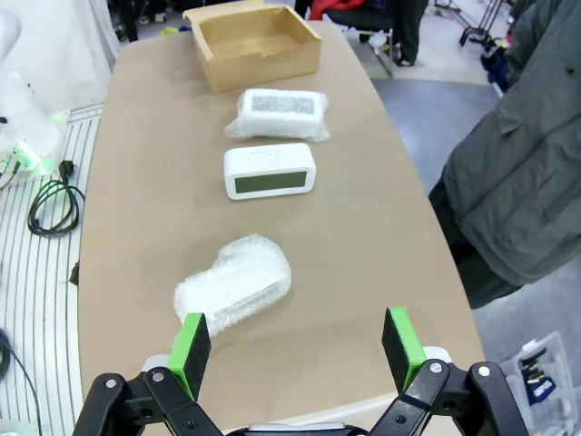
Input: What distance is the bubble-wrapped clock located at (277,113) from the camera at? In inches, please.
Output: 21.4
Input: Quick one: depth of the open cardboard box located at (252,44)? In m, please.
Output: 0.731
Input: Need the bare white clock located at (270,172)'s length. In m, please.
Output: 0.132
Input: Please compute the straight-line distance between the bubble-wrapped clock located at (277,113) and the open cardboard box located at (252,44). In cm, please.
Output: 32.5
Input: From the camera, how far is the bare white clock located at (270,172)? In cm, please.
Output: 47.2
